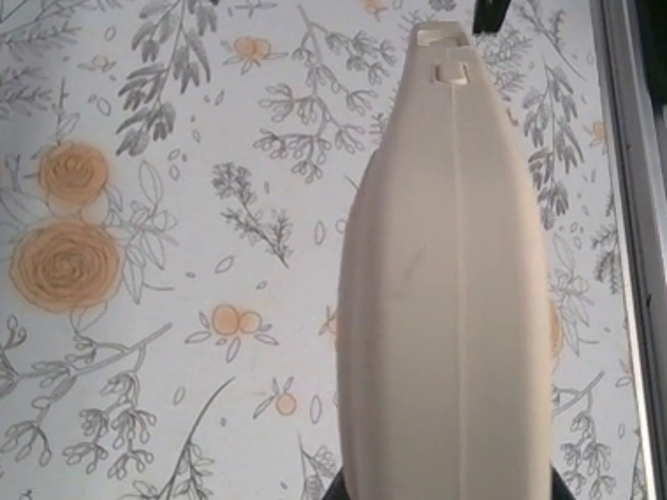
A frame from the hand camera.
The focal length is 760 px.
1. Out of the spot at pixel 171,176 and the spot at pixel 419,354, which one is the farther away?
the spot at pixel 171,176
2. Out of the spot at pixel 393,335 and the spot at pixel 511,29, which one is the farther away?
the spot at pixel 511,29
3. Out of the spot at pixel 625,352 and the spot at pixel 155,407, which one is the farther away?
the spot at pixel 625,352
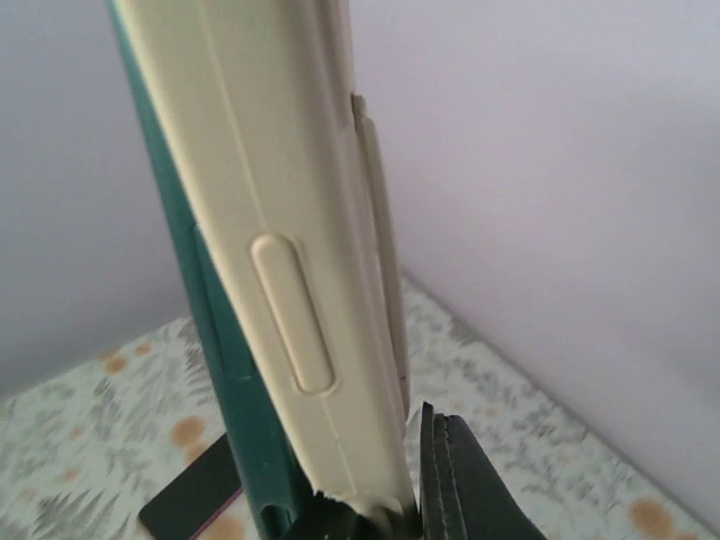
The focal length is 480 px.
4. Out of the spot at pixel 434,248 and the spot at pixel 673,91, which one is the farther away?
the spot at pixel 434,248
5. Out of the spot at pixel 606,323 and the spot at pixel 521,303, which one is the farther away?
the spot at pixel 521,303
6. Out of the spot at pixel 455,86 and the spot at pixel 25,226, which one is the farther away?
the spot at pixel 25,226
